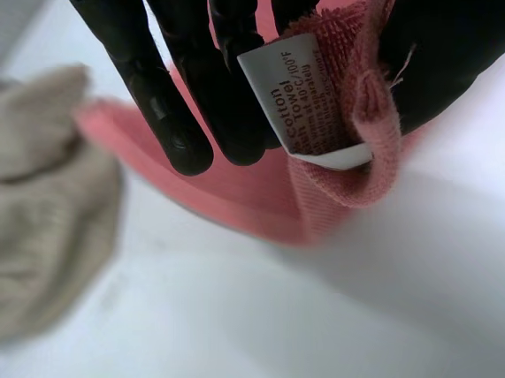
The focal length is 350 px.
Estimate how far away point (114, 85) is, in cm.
36.2
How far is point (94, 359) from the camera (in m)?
0.222
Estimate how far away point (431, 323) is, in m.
0.165
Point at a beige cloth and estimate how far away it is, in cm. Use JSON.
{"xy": [44, 210], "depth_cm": 23.4}
